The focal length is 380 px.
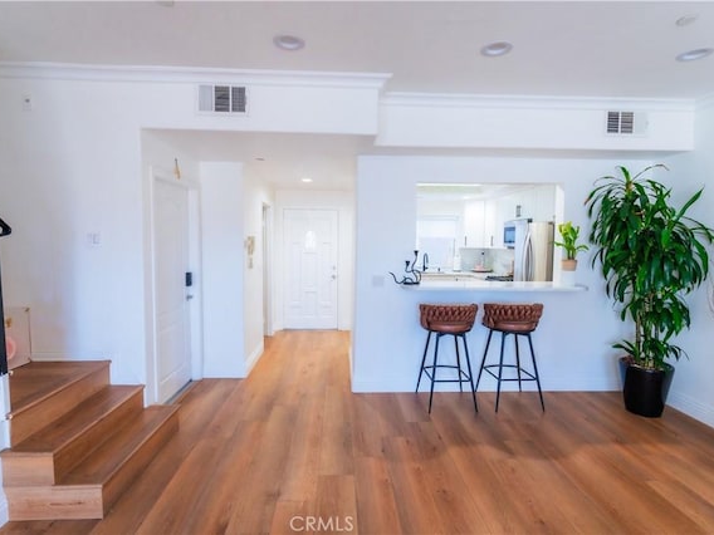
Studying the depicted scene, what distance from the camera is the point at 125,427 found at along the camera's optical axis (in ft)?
8.35

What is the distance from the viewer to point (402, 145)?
319cm

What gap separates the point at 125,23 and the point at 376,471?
9.94 ft

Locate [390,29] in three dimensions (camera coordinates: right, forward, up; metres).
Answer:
(0.19, 2.13, 1.35)

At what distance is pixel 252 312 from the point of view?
4.46 m

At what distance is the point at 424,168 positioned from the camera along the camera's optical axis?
3.59m

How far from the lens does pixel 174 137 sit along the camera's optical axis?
9.80ft

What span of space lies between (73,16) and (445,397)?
12.6 feet

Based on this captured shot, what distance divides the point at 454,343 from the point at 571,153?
2058 mm

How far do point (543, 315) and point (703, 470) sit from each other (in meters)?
1.57

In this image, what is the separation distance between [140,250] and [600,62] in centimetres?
346

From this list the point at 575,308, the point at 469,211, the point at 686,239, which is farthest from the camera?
the point at 469,211

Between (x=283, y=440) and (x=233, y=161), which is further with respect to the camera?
(x=233, y=161)

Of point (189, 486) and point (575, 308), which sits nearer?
point (189, 486)

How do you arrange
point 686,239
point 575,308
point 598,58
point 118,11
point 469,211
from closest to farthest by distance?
point 118,11
point 598,58
point 686,239
point 575,308
point 469,211

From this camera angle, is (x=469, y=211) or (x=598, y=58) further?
(x=469, y=211)

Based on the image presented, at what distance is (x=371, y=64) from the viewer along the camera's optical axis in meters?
2.56

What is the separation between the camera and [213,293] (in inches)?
155

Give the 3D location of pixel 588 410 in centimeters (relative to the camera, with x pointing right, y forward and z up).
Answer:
(204, 333, -125)

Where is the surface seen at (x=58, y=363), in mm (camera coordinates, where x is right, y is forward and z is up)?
(-2160, 2704, -695)

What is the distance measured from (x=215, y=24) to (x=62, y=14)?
800 millimetres

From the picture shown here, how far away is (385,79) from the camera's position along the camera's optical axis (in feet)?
9.01

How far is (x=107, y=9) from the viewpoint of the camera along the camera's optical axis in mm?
1974
